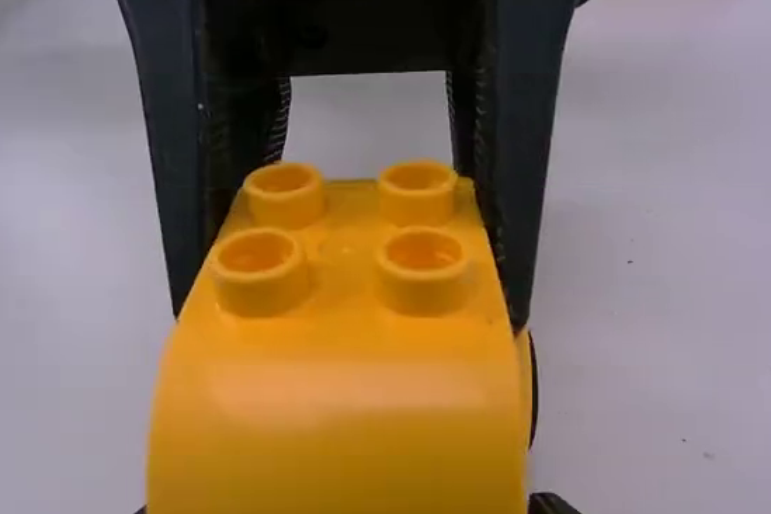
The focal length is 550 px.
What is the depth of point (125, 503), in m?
0.110
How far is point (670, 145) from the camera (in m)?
0.184
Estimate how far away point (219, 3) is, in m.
0.078
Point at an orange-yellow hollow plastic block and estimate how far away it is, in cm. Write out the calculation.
Pixel: (339, 445)
Endpoints: (161, 380), (521, 391)
Apparent size = √((521 - 161)² + (391 - 380)²) = 360 px
Real size ≈ 3.3 cm
Depth = focal length × real size / apparent size = 550 × 3.3 / 360 = 5.0 cm
